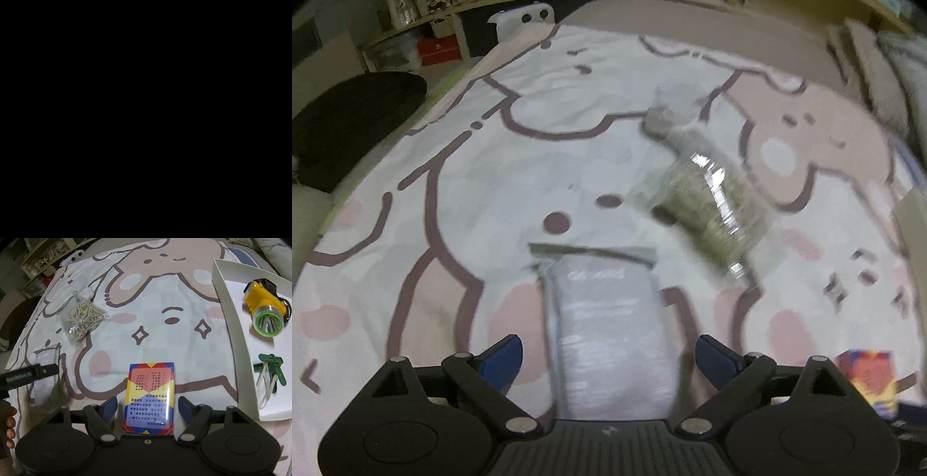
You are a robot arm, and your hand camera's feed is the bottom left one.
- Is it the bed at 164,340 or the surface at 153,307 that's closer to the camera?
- the bed at 164,340
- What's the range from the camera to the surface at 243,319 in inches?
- about 6.9 inches
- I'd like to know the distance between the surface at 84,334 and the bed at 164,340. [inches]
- about 5.8 inches
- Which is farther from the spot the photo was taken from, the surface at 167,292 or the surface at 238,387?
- the surface at 167,292
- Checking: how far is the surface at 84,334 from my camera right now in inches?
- about 9.1 inches
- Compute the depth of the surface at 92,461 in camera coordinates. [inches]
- about 1.6 inches
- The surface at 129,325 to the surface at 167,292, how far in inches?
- about 4.0 inches
